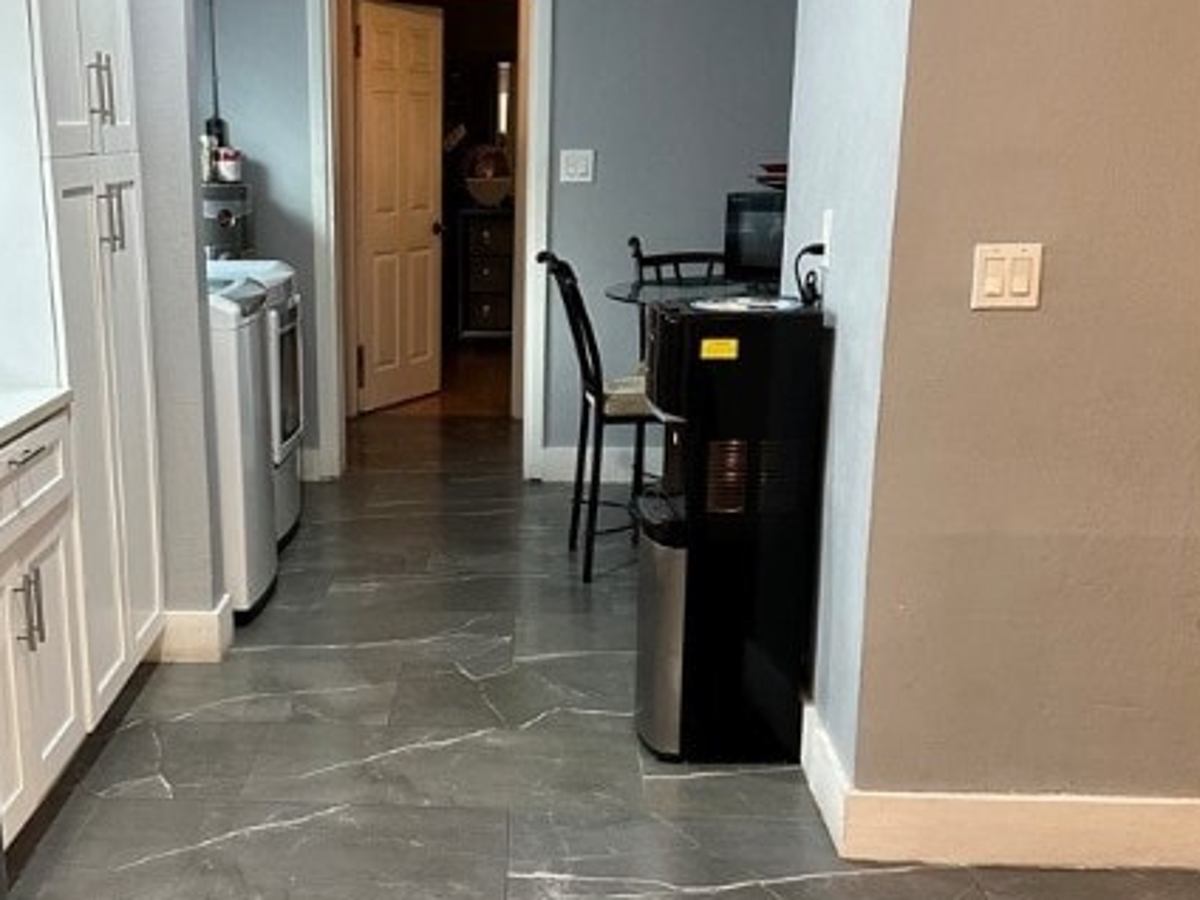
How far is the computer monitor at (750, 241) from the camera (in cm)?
492.6
